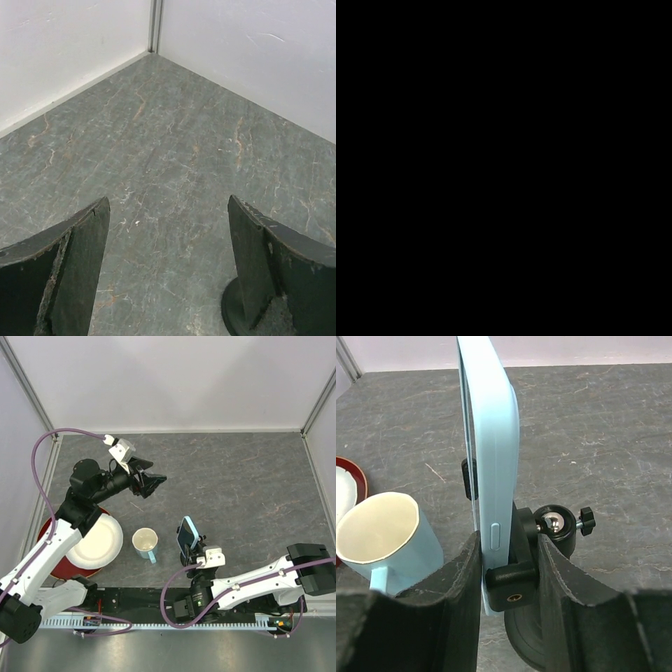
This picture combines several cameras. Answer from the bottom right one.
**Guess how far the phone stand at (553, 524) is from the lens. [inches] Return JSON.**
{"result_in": 6.2}

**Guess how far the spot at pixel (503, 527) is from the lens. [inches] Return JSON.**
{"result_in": 4.2}

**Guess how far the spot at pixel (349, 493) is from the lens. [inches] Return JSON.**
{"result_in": 14.6}

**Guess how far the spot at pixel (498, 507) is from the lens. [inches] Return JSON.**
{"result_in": 3.8}

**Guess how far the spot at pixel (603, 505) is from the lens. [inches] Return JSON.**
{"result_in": 14.8}

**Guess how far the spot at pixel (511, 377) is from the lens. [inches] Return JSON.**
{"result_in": 25.9}

